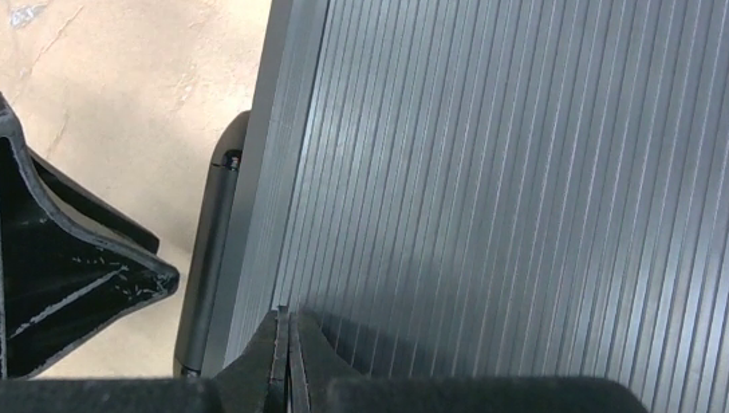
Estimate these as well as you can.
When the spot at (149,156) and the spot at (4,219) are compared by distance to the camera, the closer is the spot at (4,219).
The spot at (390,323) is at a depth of 14.7 cm.
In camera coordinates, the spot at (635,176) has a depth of 13.6 cm.
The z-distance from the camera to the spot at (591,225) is 13.8 cm.
